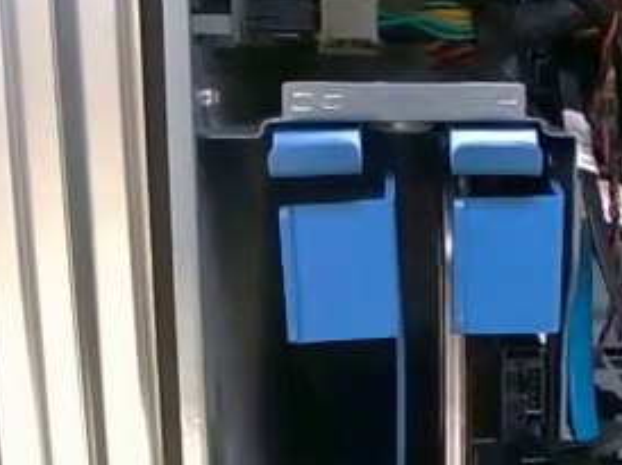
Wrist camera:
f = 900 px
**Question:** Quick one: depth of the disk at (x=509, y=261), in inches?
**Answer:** Close to 6.5 inches.

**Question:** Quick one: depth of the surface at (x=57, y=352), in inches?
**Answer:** Close to 13.4 inches.

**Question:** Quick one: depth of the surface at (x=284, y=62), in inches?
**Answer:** Close to 7.8 inches.

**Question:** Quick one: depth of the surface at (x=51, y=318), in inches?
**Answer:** Close to 13.3 inches.

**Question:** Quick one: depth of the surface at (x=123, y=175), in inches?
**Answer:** Close to 12.9 inches.

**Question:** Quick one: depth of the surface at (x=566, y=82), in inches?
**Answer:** Close to 9.4 inches.

